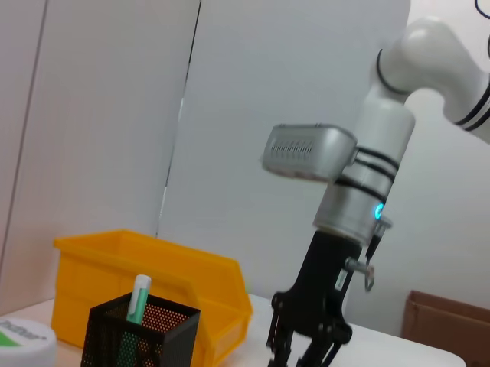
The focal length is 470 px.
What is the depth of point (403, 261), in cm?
288.5
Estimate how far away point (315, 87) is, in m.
0.909
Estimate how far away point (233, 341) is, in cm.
55.9
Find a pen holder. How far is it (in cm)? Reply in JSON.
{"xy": [142, 336], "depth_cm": 36.7}
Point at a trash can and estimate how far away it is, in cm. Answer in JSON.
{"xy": [153, 259], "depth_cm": 64.4}
